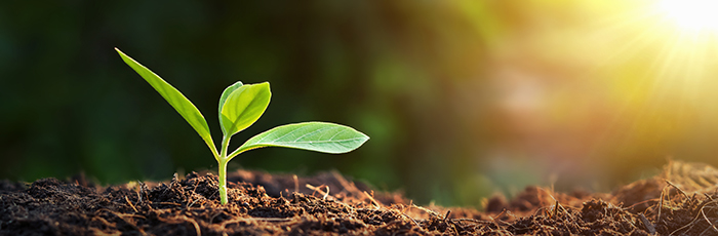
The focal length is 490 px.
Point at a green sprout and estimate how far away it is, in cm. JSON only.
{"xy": [244, 116], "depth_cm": 15.4}
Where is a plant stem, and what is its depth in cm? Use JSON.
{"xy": [224, 169], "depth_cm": 15.4}
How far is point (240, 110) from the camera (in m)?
0.151
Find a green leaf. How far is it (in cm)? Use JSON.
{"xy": [308, 138], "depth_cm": 15.6}
